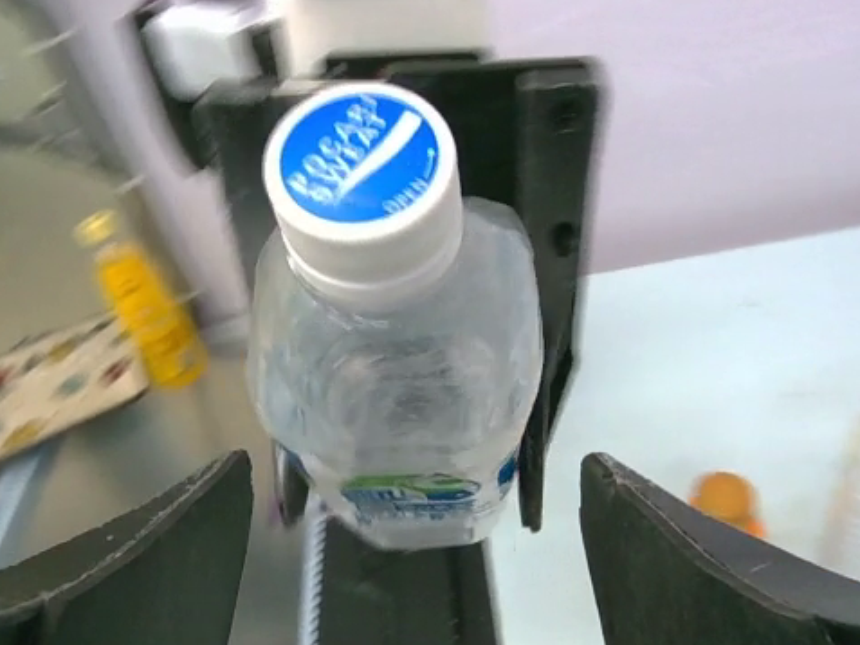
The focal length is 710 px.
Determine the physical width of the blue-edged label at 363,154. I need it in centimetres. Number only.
2.4

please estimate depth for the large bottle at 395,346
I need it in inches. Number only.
5.3

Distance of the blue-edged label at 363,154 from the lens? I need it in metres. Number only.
0.107

